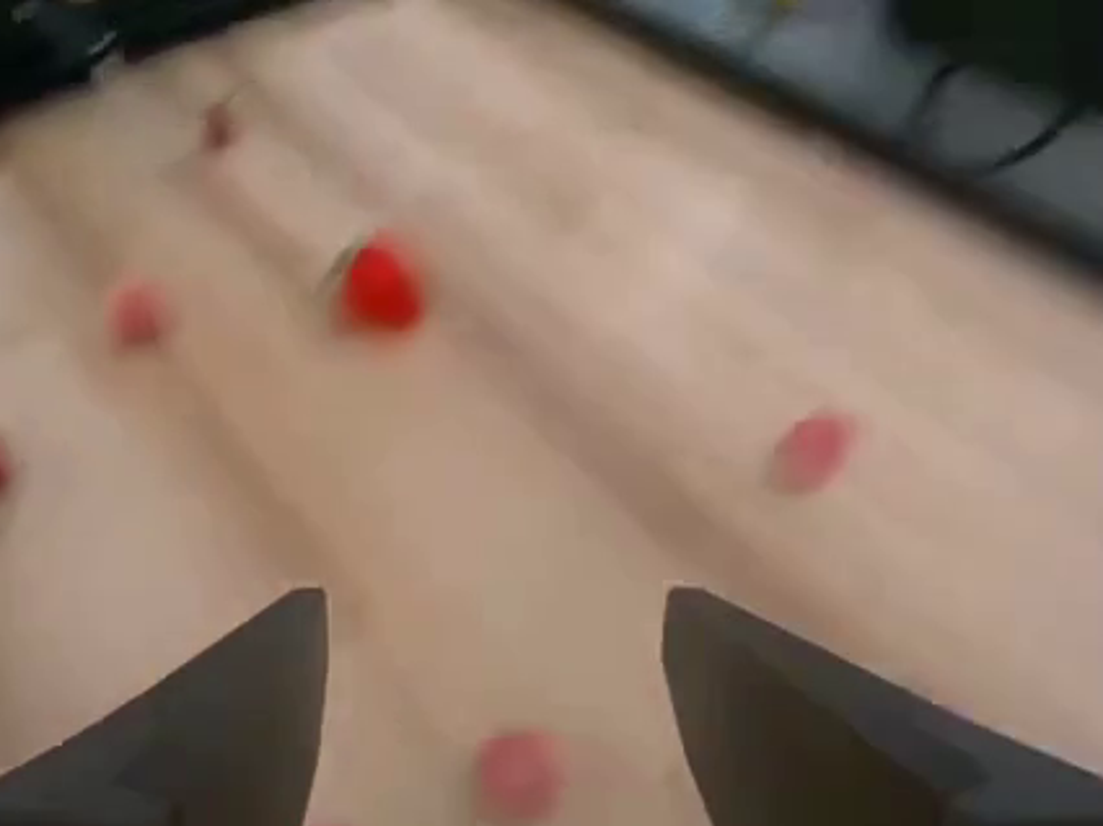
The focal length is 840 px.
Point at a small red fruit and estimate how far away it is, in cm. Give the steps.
Location: (519, 780)
Opposite edges: (472, 779), (563, 779)
Size in pixels = 563 − 472 = 91 px
Real size ≈ 3.0 cm
Depth = focal length × real size / size in pixels = 840 × 3.0 / 91 = 27.7 cm
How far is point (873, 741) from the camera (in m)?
0.066
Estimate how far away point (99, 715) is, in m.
0.301
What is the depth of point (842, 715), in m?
0.071
